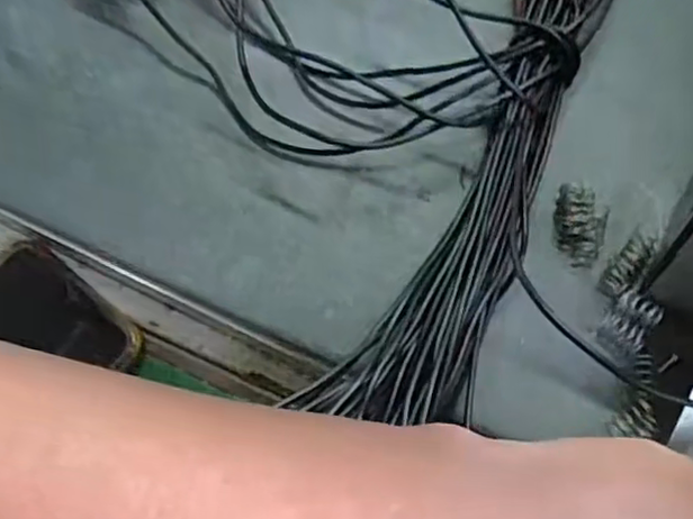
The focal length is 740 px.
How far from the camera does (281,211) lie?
326mm

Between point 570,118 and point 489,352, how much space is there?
0.115 m

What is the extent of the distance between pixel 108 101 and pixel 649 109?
0.776 ft

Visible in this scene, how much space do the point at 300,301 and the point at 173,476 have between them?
168 millimetres

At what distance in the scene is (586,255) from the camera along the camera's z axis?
0.301m

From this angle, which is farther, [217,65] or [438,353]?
[217,65]

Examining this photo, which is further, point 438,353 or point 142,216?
point 142,216

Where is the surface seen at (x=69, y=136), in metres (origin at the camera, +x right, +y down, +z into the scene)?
(-0.116, -0.049, 0.349)

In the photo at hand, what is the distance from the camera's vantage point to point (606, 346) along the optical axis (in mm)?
287

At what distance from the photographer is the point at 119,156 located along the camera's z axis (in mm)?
343

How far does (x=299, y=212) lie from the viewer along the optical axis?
326 mm

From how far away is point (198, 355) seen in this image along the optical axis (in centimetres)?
34.1

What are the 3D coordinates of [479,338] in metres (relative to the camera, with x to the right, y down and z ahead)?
(0.053, 0.031, 0.284)

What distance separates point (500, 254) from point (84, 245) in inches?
6.89

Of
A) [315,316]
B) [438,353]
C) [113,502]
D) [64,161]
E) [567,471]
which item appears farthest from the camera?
[64,161]

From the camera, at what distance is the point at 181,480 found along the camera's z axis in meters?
0.146

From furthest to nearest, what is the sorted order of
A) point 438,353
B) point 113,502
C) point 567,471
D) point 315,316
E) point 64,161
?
point 64,161
point 315,316
point 438,353
point 567,471
point 113,502

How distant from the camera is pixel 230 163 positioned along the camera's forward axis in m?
0.337

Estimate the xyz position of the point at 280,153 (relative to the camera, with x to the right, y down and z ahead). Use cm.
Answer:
(-2.6, -4.3, 33.6)

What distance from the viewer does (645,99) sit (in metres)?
0.330

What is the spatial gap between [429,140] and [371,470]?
0.654 ft

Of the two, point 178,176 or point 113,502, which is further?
point 178,176
